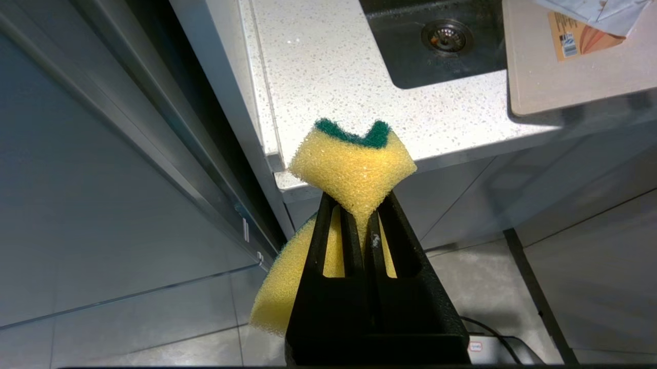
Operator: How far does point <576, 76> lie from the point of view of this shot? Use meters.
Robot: 0.416 meters
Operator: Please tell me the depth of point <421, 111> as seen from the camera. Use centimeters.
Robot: 39.7 centimeters
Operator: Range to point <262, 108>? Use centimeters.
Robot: 35.1 centimeters
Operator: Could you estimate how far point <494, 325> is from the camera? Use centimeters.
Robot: 110.2 centimeters
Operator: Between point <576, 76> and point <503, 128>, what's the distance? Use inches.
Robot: 5.2 inches
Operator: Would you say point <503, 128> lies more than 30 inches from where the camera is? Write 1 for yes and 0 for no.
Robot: 0
